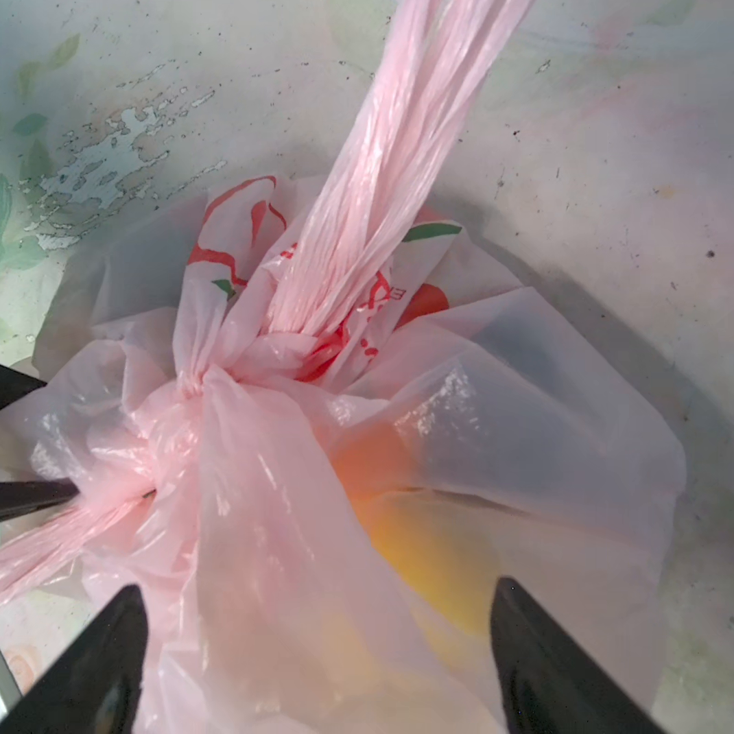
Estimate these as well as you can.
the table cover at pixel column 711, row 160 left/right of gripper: right
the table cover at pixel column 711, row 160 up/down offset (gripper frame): up: 6.0 centimeters
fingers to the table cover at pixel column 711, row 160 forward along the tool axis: 16.7 centimeters
